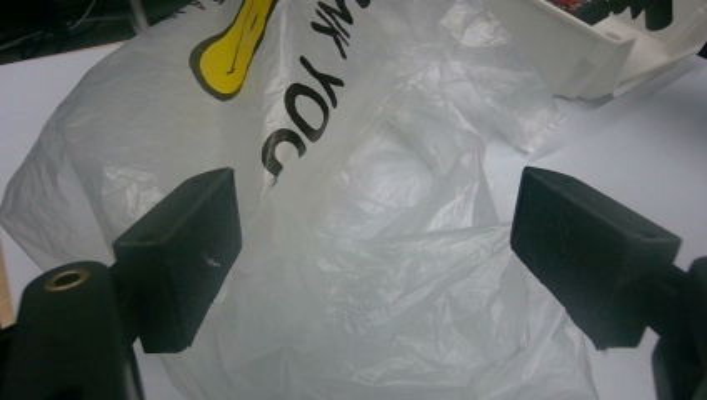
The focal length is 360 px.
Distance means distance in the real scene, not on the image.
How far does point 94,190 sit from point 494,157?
0.300 metres

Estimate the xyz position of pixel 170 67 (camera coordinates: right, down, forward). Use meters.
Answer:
(-0.099, -0.072, 0.195)

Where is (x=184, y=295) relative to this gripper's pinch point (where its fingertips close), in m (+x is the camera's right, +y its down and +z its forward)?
(-0.038, 0.024, -0.037)

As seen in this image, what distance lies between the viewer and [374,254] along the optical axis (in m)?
0.208

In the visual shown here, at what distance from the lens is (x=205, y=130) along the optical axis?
6.71 inches

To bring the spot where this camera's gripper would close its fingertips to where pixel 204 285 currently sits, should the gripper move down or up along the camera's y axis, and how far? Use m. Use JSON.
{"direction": "down", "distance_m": 0.024}

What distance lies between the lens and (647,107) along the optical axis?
419 mm

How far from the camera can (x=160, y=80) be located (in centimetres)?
18.0

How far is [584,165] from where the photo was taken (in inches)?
13.31

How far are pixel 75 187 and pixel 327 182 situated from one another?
162 mm

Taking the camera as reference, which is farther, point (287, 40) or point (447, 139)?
point (447, 139)

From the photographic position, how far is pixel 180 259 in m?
0.070

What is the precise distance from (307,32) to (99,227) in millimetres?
133

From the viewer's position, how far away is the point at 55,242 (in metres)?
0.157

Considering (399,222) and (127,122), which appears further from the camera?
(399,222)

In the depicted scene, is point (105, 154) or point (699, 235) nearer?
point (105, 154)

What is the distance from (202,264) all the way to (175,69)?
0.159 m

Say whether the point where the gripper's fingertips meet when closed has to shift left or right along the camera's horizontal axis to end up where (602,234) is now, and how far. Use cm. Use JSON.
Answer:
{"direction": "right", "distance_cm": 4.0}

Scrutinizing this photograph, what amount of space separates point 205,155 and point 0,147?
221 mm

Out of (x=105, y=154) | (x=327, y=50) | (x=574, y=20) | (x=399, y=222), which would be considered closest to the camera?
(x=105, y=154)

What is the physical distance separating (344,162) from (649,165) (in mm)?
303

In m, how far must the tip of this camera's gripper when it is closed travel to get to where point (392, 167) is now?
0.198

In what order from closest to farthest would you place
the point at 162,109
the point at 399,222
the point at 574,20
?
the point at 162,109
the point at 399,222
the point at 574,20

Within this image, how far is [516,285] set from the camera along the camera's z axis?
0.178 m

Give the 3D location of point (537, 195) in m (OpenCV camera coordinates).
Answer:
(0.041, -0.001, 0.081)

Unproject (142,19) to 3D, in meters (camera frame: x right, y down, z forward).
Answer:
(-0.896, -0.770, 1.523)

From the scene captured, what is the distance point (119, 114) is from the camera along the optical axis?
0.149 metres
